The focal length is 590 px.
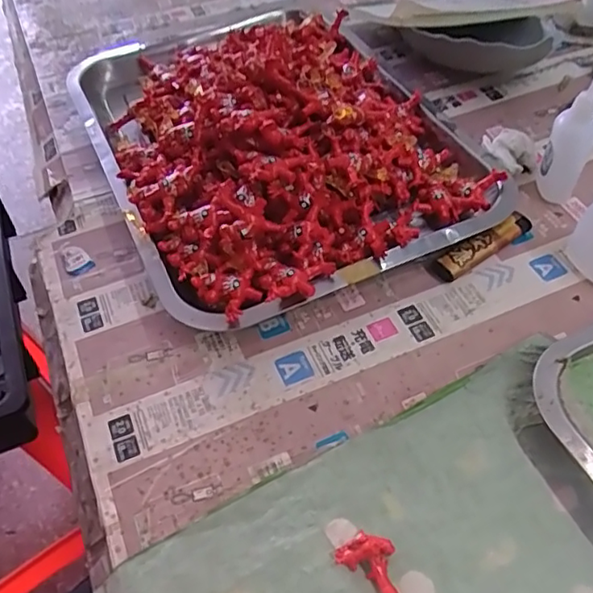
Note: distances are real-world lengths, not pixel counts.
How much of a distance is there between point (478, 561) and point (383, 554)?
4.8cm

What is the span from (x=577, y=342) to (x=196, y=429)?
8.80 inches

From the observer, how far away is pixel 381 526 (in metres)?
0.298

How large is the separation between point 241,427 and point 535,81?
41.1 centimetres

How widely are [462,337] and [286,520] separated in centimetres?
15.6

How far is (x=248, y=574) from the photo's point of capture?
286 mm

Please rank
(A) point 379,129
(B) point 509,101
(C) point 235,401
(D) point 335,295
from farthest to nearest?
(B) point 509,101 > (A) point 379,129 > (D) point 335,295 > (C) point 235,401

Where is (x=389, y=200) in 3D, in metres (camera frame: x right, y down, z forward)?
(0.067, -0.069, 0.423)

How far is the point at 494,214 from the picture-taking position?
40.1cm

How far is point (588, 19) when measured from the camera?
551 mm

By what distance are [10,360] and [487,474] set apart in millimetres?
480

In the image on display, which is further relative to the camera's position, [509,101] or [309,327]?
[509,101]

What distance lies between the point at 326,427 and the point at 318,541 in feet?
0.206

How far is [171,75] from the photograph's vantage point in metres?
0.503

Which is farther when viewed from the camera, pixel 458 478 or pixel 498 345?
pixel 498 345

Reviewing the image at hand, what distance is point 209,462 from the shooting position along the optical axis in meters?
0.324

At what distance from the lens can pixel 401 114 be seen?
459 millimetres

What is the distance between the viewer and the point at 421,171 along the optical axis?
43.4 centimetres

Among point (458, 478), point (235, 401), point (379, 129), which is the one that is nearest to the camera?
point (458, 478)

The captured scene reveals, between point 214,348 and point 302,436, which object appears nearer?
point 302,436

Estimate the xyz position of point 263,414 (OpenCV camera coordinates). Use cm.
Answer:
(-1.9, 6.8, 34.0)

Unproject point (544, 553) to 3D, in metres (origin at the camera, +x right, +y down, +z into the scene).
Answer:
(0.122, 0.127, 0.290)

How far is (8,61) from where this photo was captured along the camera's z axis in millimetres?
2096
